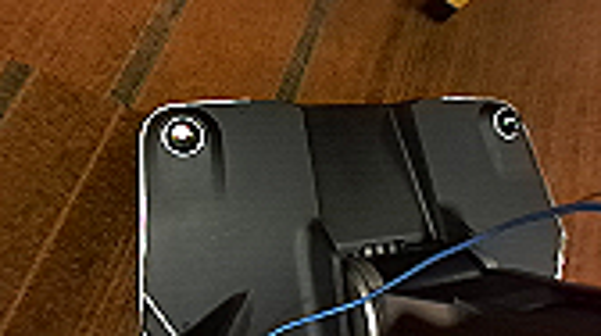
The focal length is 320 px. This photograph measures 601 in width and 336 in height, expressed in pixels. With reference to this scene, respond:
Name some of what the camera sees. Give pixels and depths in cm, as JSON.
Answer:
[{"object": "wooden floor", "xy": [80, 80], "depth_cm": 67.7}]

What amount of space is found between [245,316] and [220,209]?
0.320 metres

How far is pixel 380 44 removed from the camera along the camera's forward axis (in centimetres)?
88.4

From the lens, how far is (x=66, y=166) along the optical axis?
64.4 centimetres

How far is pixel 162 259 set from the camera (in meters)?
0.394

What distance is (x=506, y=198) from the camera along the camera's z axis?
546mm

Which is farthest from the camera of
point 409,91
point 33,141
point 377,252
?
point 409,91

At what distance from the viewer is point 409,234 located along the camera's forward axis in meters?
0.502

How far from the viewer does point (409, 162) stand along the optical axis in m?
0.547

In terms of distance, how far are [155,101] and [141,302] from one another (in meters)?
0.461

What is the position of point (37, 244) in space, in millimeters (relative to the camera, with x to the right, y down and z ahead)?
(-492, 144, 608)

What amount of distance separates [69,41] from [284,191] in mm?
603

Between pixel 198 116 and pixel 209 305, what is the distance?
0.246 m

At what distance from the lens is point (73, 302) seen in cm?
61.0

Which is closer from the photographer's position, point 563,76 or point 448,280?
point 448,280

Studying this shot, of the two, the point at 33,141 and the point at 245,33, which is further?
the point at 245,33

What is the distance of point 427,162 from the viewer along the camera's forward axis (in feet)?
1.704

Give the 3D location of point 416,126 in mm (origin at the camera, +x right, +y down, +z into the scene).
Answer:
(191, -68, 533)
